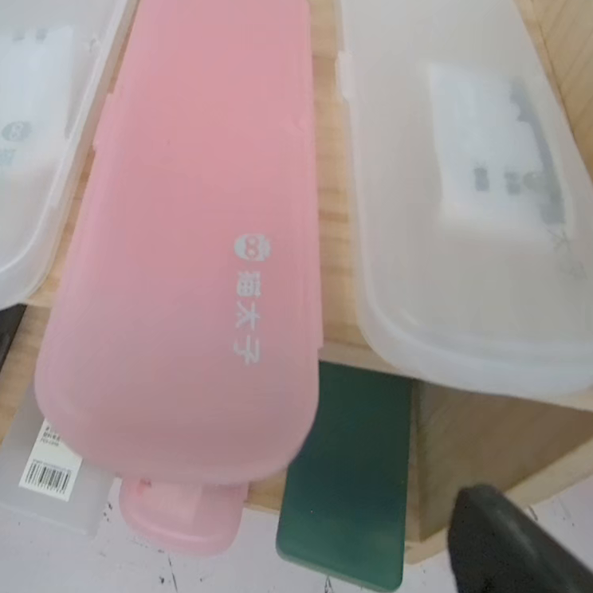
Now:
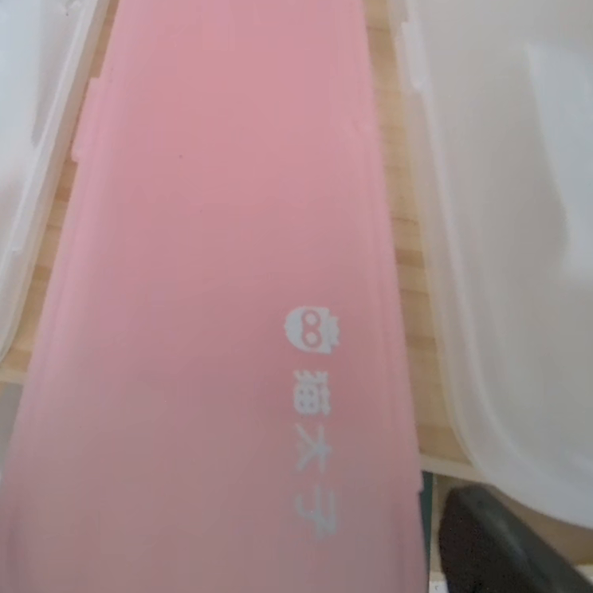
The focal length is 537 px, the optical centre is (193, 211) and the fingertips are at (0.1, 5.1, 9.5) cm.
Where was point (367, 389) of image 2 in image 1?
[288, 282]
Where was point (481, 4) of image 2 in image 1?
[398, 37]
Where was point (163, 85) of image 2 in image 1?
[159, 98]
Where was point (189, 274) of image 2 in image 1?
[171, 218]
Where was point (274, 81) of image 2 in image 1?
[239, 94]
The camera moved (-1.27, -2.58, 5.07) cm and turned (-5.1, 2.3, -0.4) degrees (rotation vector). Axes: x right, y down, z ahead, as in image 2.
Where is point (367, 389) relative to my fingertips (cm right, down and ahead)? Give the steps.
In image 1: (288, 282)
Lens distortion: small
Without the rotation = (288, 282) rotated by (5.1, -2.3, 0.4) degrees = (265, 234)
Disparity in y = 234 − 389 = -155 px
Pixels from centre = 234 − 211 = 23 px
Depth = (focal length × move down − pixels from centre × move ahead) ÷ disparity = (537 × (-2.58) − 23 × 5.07) ÷ (-155) = (-1385.46 − 116.61) ÷ (-155) = -1502.07 ÷ (-155) = 9.7 cm
Right of the camera ≈ 3.2 cm
Down from the camera ≈ 3.0 cm
From the fingertips = (right, down, depth) − fingertips = (3.2, 3.0, 9.7) − (0.1, 5.1, 9.5) = (3.1, -2.1, 0.2) cm
If I closed now, would that point be between the fingertips? maybe
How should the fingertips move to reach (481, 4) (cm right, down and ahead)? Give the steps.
In image 1: (398, 37)
Lens distortion: small
Without the rotation = (398, 37) rotated by (5.1, -2.3, 0.4) degrees = (381, -13)
Disparity in x = 381 − 481 = -100 px
Pixels from centre = 381 − 193 = 188 px
Depth = (focal length × move right − pixels from centre × move ahead) ÷ disparity = (537 × (-1.27) − 188 × 5.07) ÷ (-100) = (-681.99 − 953.16) ÷ (-100) = -1635.15 ÷ (-100) = 16.4 cm
Right of the camera ≈ 8.8 cm
Down from the camera ≈ -5.9 cm
From the fingertips = (right, down, depth) − fingertips = (8.8, -5.9, 16.4) − (0.1, 5.1, 9.5) = (8.7, -11.0, 6.9) cm
If I closed now, would that point be between the fingertips? no
